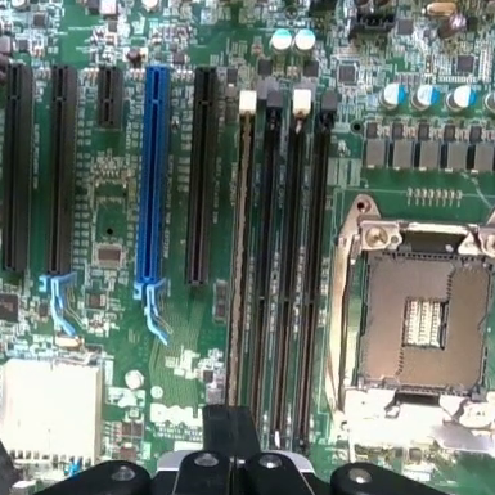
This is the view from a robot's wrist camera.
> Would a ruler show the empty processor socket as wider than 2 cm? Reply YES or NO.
YES
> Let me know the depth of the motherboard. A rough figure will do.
23 cm
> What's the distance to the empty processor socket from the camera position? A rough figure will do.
21 cm
